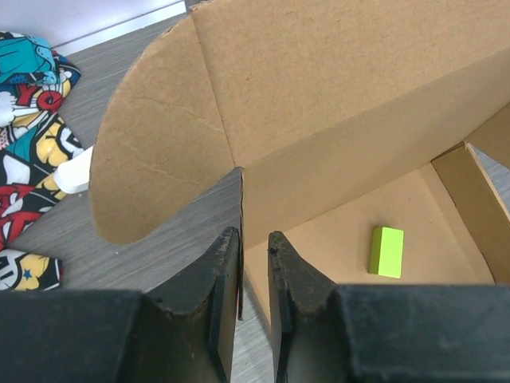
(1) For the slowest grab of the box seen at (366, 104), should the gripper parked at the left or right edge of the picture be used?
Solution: Left.
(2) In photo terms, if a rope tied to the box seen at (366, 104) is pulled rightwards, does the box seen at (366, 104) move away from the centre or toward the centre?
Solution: Away from the centre.
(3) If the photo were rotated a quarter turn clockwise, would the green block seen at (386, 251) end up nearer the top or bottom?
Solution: Bottom.
